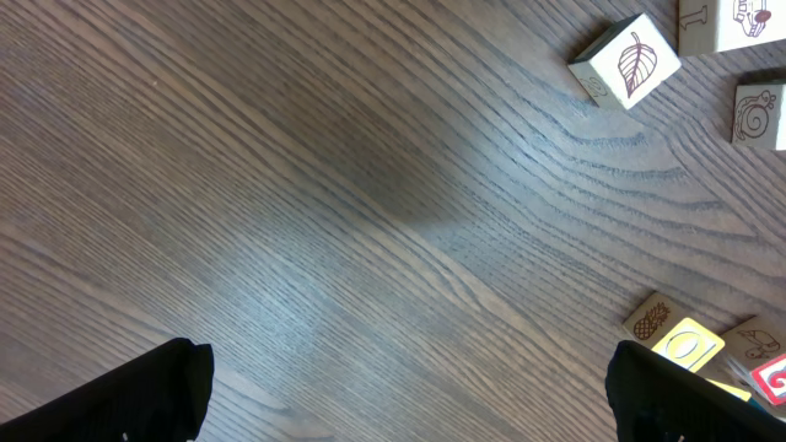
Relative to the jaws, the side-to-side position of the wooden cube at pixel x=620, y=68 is 10 cm to the right.
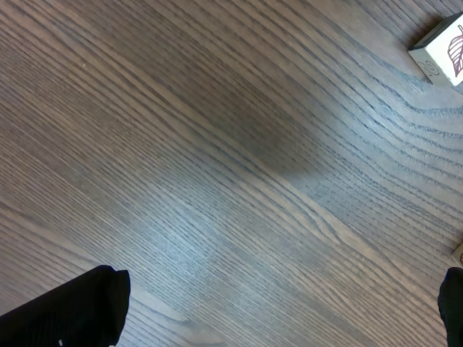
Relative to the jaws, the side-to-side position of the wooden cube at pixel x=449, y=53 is 10 cm to the right.
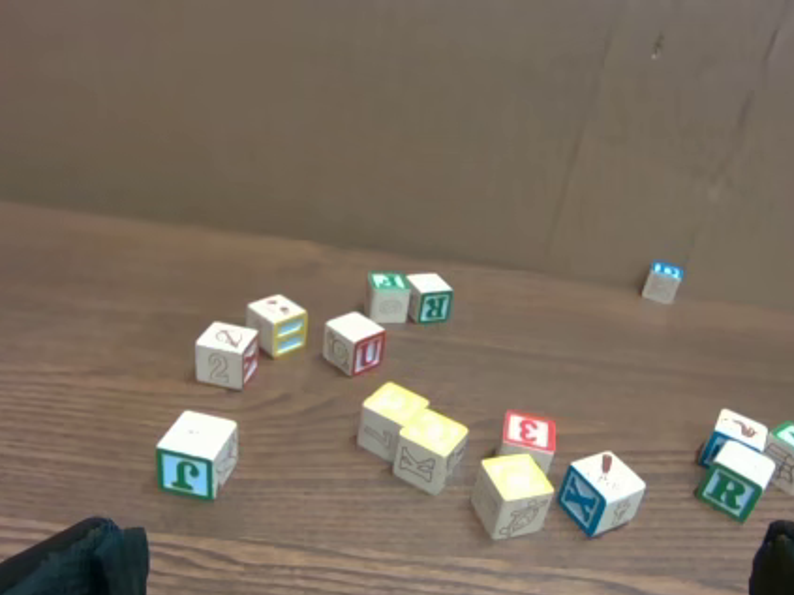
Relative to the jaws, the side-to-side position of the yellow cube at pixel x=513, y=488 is 4 cm to the right.
